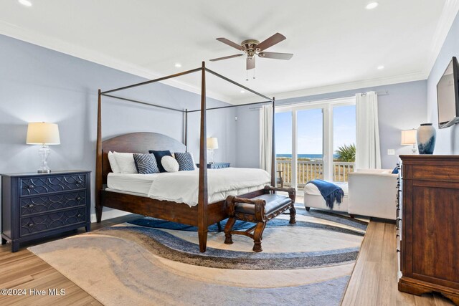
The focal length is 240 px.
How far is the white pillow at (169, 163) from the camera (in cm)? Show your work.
Edges: (161, 164), (178, 164)
True size ~ 30.5 cm
Apparent size = 178 - 161 = 17 px
Distance from the camera = focal length * true size / apparent size = 240 * 30.5 / 17 = 430.6 cm
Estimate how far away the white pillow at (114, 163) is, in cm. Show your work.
Edges: (110, 151), (115, 173)
True size ~ 37.6 cm
Apparent size = sqrt((115 - 110)**2 + (173 - 151)**2) = 23 px
Distance from the camera = focal length * true size / apparent size = 240 * 37.6 / 23 = 392.3 cm
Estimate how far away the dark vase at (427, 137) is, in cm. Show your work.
Edges: (426, 123), (426, 154)
True size ~ 29.4 cm
Apparent size = 154 - 123 = 31 px
Distance from the camera = focal length * true size / apparent size = 240 * 29.4 / 31 = 227.6 cm
